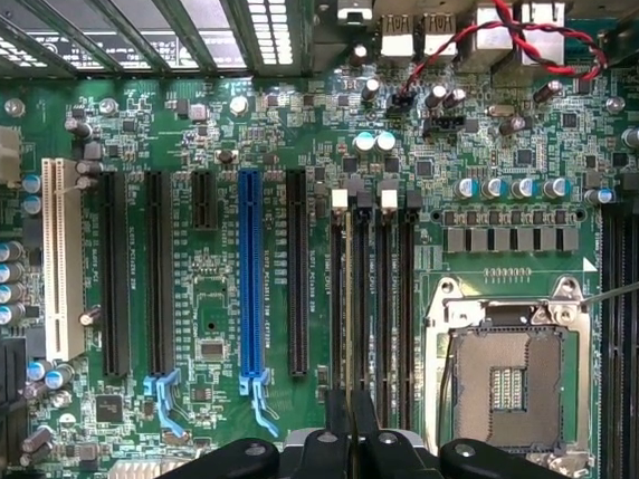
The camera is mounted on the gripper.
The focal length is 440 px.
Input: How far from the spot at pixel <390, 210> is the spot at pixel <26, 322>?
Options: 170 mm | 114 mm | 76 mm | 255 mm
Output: 170 mm
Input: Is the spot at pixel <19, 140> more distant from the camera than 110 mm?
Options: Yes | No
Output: Yes
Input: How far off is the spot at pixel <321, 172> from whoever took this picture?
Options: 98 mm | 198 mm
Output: 198 mm
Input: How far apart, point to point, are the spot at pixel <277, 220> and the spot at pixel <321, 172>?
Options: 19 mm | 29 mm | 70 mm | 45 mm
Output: 29 mm
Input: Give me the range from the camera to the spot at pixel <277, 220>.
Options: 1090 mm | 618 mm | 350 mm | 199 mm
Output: 199 mm
